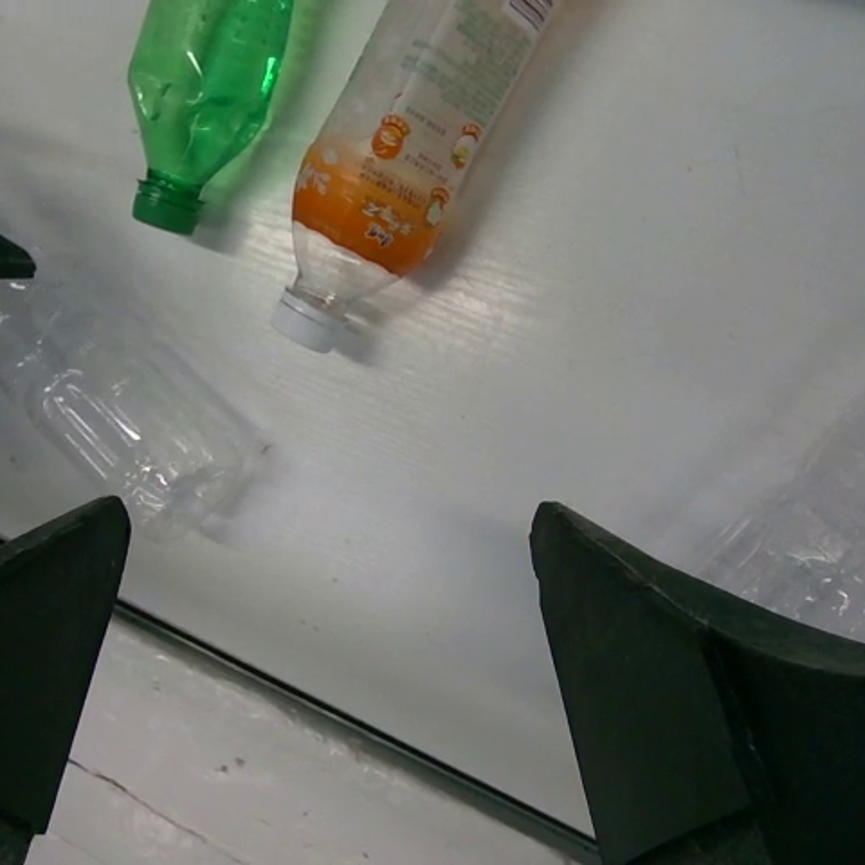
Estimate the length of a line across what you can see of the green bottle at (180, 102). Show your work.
Physical size ≈ 6.2 cm
Edges: (130, 90), (268, 125)
Apparent size = √((268 - 130)² + (125 - 90)²) = 142 px
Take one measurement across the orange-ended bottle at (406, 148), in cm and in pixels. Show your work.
Physical size ≈ 5.8 cm
Edges: (332, 111), (466, 179)
Apparent size = √((466 - 332)² + (179 - 111)²) = 150 px
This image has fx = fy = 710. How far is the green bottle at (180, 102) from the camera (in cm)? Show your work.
Distance from the camera = focal length × physical size / apparent size = 710 × 6.2 / 142 = 31.0 cm
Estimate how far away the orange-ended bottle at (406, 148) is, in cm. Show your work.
Distance from the camera = focal length × physical size / apparent size = 710 × 5.8 / 150 = 27.5 cm
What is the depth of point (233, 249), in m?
0.351
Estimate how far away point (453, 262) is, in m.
0.316
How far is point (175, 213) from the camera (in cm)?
32.5
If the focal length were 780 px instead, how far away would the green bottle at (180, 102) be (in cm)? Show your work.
Distance from the camera = focal length × physical size / apparent size = 780 × 6.2 / 142 = 34.1 cm
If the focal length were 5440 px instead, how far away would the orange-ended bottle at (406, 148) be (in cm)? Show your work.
Distance from the camera = focal length × physical size / apparent size = 5440 × 5.8 / 150 = 210.3 cm
